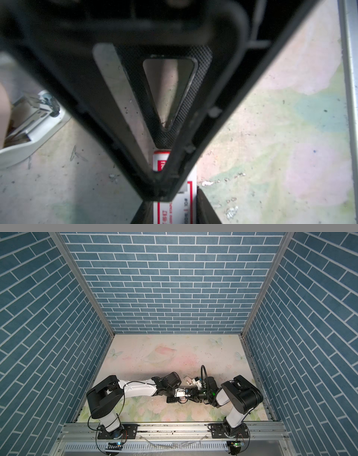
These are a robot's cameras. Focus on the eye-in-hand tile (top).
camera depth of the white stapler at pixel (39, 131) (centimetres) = 9.7
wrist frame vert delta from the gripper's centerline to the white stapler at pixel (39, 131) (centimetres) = up 3.8
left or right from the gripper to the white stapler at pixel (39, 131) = left
